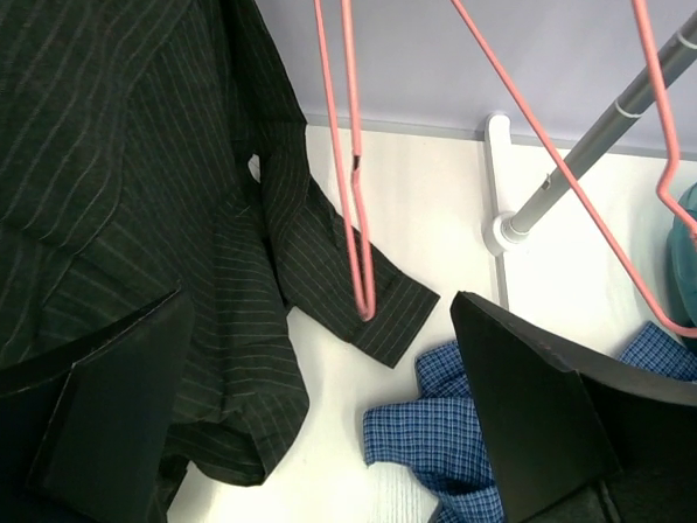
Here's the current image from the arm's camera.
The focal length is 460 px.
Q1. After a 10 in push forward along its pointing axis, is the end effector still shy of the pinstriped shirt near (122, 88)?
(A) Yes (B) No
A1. (B)

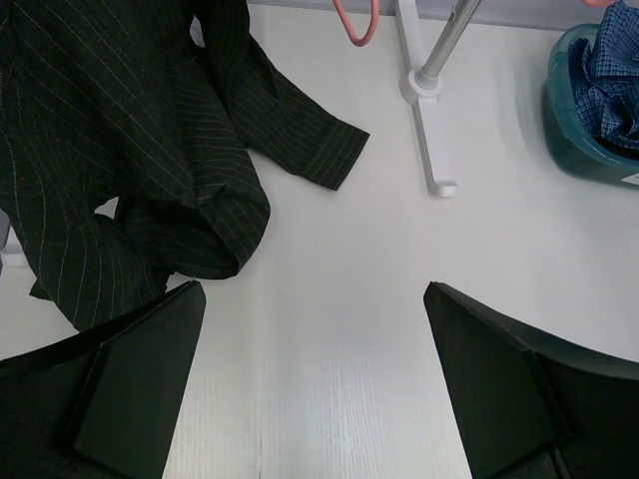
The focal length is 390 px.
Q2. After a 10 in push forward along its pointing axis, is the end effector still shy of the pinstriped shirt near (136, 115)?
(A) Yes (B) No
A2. (B)

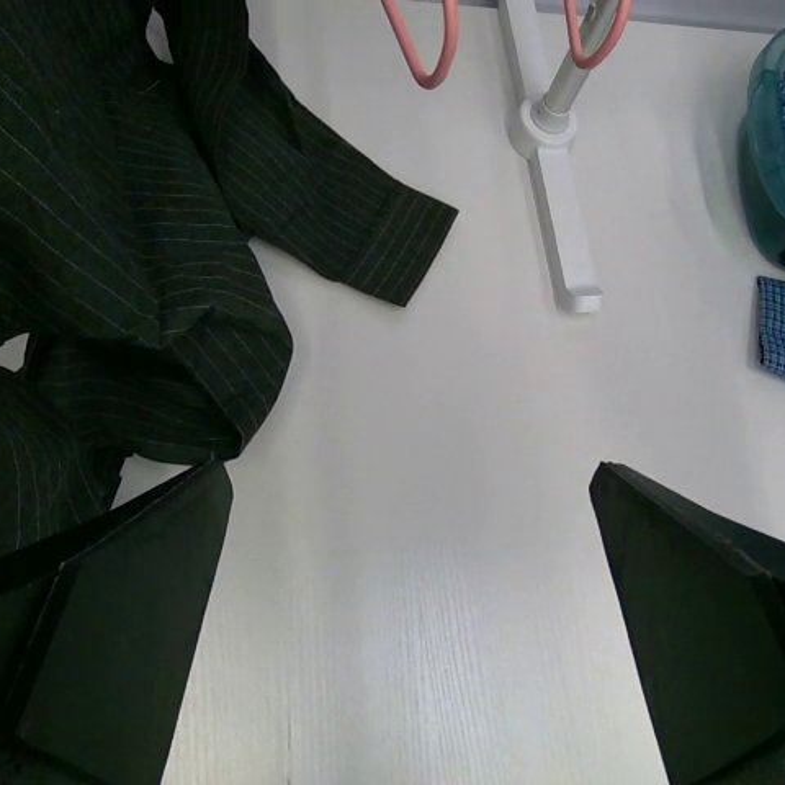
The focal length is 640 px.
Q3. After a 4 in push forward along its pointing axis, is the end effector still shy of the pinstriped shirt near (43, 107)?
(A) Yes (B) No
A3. (A)

